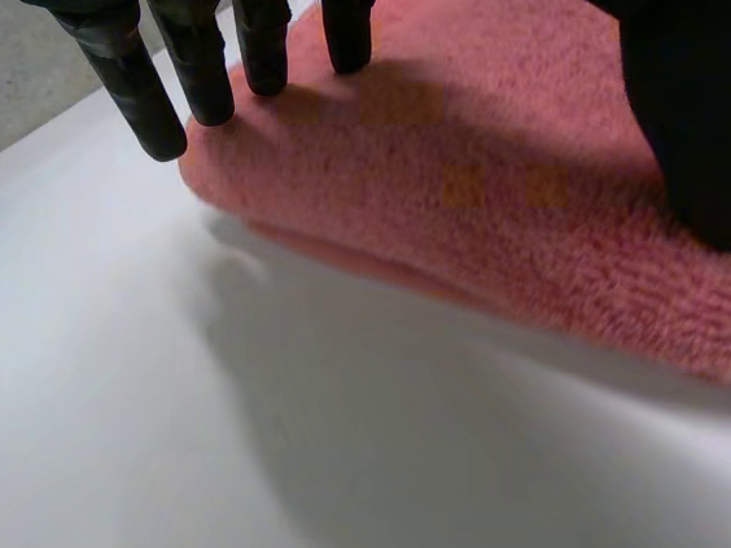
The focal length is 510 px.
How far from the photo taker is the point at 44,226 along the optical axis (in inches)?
11.74

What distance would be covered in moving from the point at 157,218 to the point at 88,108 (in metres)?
0.343

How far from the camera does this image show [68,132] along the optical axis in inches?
18.13

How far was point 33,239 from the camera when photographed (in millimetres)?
290

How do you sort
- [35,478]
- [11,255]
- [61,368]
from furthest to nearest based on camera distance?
[11,255]
[61,368]
[35,478]

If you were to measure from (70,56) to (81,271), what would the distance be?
1.402ft

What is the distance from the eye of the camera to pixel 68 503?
0.468 feet

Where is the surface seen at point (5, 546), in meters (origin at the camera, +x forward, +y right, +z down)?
(0.139, -0.100, 0.076)

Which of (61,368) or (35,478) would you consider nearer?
(35,478)

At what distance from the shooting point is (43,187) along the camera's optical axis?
1.174ft

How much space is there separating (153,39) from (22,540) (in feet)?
1.892

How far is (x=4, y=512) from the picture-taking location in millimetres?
148

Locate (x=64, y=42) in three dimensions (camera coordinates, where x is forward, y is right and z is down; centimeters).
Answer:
(53.5, -32.1, -24.7)

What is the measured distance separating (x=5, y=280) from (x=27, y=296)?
35 millimetres

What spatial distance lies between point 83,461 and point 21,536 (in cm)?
2.3

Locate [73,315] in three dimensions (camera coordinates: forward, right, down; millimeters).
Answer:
(212, -123, 17)

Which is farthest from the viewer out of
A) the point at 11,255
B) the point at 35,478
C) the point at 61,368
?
the point at 11,255

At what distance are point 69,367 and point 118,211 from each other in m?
0.109

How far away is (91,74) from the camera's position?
55.7cm

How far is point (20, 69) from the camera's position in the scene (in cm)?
52.2

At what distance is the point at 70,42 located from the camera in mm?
538
